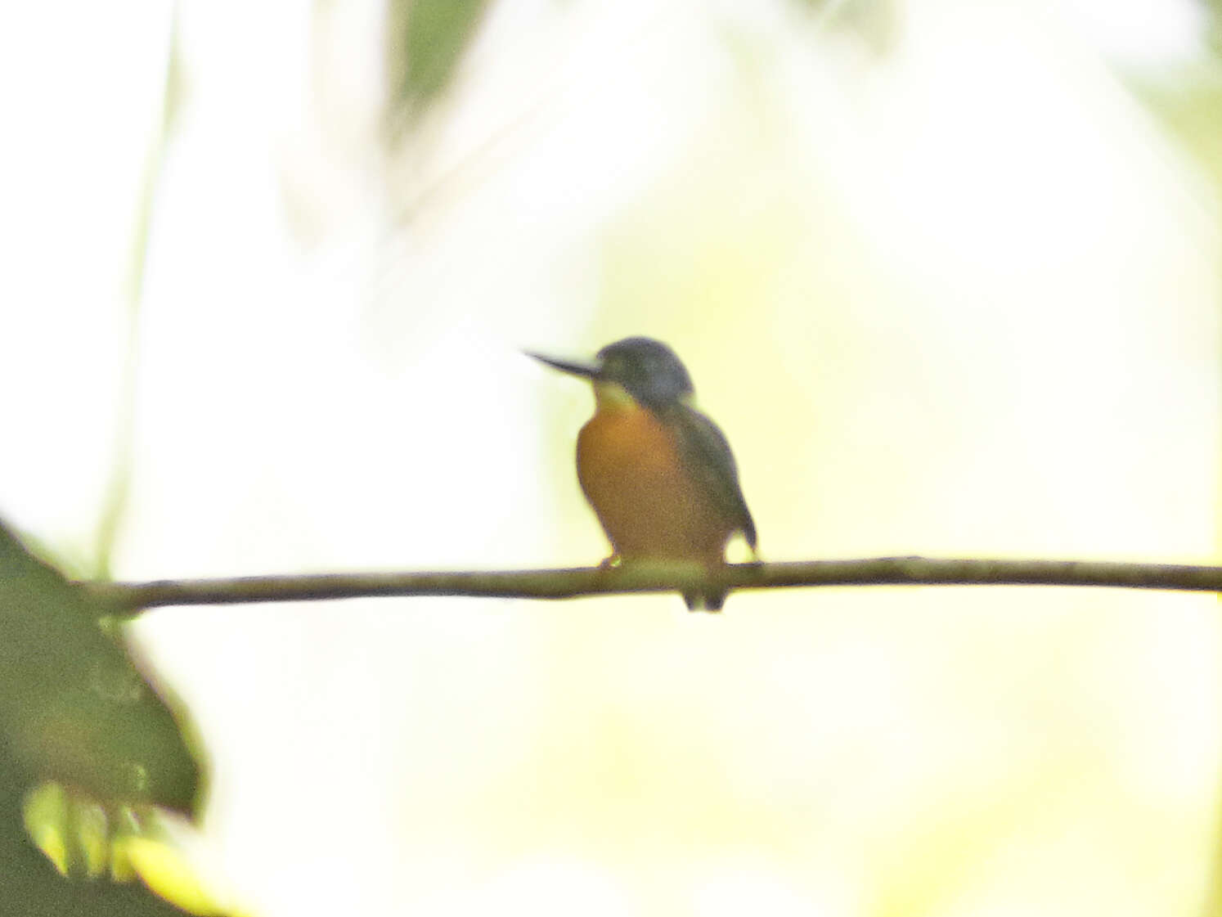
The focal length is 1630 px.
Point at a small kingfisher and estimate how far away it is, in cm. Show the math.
Position in the image: (657, 462)
Endpoints: (608, 345), (717, 609)
Span in pixels = √((717 − 608)² + (609 − 345)²) = 286 px
Physical span ≈ 8.3 cm
Depth = focal length × physical span ÷ span in pixels = 1630 × 8.3 ÷ 286 = 47.3 cm
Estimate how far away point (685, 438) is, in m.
0.475
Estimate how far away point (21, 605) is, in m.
0.256
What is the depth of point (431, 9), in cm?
33.0
